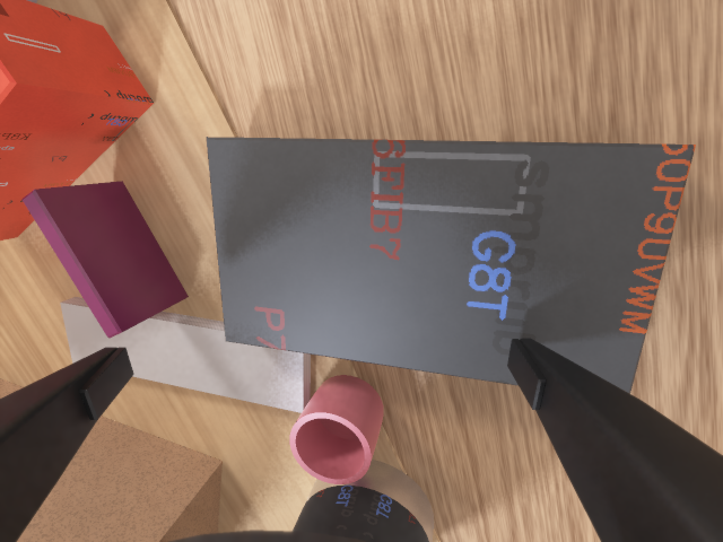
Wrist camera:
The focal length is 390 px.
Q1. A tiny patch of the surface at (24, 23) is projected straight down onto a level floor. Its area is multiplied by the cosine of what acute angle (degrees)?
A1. 90 deg

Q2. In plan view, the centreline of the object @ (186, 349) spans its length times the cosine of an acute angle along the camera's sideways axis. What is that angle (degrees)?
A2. 3 deg

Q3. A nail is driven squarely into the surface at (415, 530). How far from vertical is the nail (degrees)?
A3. 90 deg

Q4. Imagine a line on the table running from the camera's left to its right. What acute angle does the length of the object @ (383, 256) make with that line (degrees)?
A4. 1 deg

